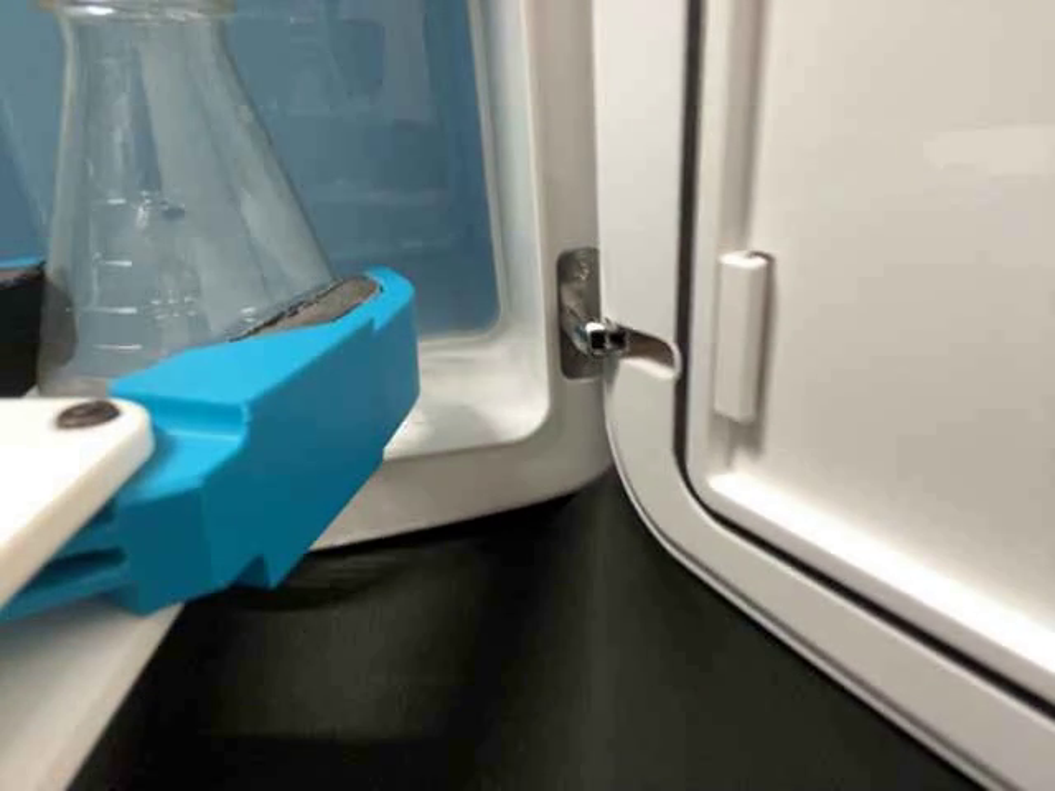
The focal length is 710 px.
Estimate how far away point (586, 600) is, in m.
0.171
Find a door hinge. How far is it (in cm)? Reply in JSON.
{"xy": [590, 338], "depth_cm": 17.2}
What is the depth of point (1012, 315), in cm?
10.0
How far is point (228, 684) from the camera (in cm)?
16.3
